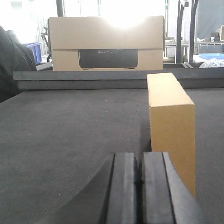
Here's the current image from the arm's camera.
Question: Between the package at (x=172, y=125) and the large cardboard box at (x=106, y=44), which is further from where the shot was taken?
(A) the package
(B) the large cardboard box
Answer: B

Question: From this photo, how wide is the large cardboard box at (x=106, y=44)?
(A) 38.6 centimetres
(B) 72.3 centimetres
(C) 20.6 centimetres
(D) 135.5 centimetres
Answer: C

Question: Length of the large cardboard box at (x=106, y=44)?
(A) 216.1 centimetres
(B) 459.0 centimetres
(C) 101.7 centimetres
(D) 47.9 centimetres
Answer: D

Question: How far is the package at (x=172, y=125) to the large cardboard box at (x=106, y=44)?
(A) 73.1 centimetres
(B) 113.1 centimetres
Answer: A

